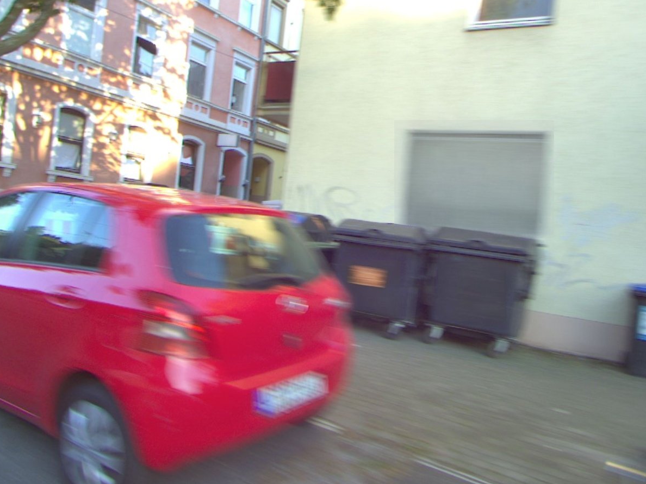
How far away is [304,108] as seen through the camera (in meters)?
9.35

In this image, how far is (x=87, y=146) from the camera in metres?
19.0

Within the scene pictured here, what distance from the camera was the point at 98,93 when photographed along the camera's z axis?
18.9 m

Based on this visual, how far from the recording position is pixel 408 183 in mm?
8288

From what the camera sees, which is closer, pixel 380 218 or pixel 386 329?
pixel 386 329

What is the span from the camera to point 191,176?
23126 millimetres

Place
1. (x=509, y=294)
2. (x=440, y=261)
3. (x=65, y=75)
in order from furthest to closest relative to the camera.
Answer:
(x=65, y=75) > (x=440, y=261) > (x=509, y=294)

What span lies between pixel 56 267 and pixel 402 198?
19.7 ft

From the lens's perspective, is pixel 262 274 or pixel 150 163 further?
pixel 150 163

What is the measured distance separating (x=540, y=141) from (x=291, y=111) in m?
5.01

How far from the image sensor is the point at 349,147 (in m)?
8.81

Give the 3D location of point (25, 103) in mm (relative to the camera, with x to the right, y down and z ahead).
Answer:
(-9076, -4095, 17209)

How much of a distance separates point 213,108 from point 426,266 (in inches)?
729

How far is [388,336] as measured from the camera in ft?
22.8

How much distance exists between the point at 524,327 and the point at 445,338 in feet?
3.47

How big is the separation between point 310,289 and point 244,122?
2293 cm

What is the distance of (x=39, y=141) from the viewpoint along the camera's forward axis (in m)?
17.7

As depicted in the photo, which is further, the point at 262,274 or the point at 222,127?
the point at 222,127

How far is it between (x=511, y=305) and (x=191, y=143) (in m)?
19.0

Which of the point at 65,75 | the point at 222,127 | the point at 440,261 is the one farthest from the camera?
the point at 222,127

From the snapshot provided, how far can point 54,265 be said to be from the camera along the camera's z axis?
3.20m

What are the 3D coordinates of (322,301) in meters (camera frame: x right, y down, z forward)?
(0.00, 0.34, 3.17)

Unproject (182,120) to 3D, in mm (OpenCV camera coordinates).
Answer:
(-5586, -4690, 22116)
